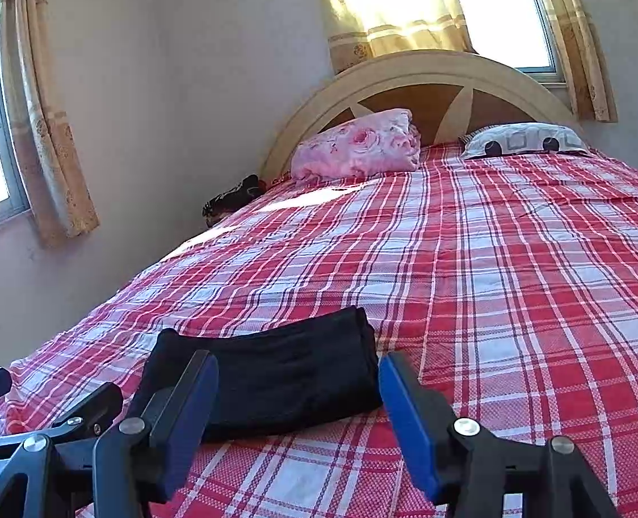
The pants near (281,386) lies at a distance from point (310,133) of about 68 inches.
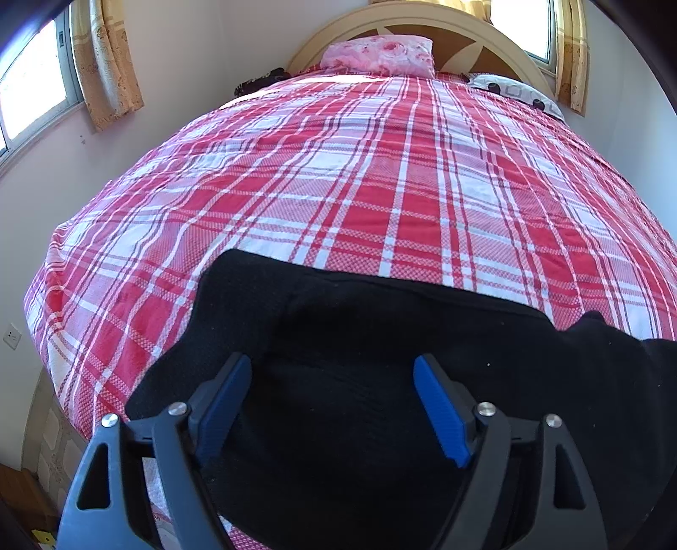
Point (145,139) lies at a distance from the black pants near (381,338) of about 61 inches.
